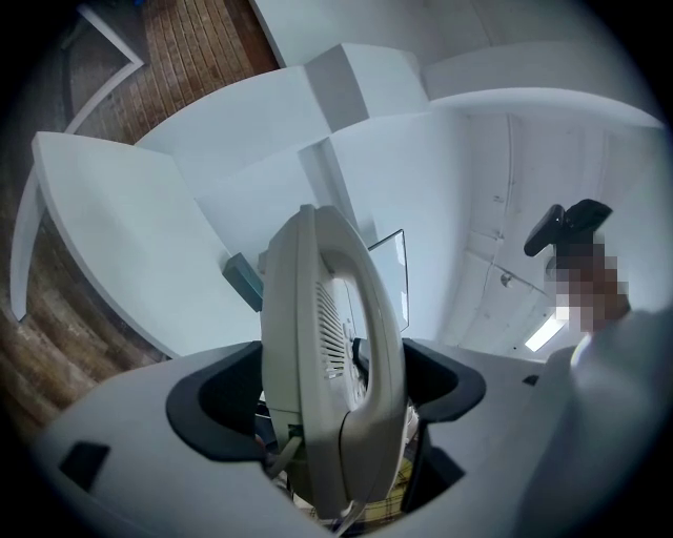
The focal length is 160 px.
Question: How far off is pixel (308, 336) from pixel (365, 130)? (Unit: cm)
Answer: 68.9 centimetres.

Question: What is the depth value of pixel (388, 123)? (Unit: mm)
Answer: 485 millimetres.

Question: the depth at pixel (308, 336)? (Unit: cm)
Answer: 8.3 centimetres.

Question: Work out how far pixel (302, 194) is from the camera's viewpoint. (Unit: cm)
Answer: 63.2 centimetres.

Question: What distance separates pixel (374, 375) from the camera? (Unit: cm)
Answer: 7.5 centimetres.

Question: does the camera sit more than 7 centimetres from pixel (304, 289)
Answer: Yes.

